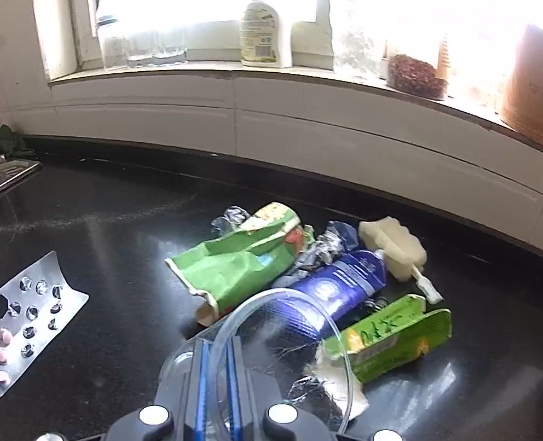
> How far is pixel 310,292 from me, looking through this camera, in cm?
28.5 centimeters.
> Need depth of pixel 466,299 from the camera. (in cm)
Pixel 466,299 sits about 33.0 centimeters away.
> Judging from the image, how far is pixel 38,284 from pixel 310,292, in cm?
Approximately 22.2 centimeters.
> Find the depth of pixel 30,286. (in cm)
The depth is 19.4 centimeters.
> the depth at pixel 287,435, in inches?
Around 2.6 inches.
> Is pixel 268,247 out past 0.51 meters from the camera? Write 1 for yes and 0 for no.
0
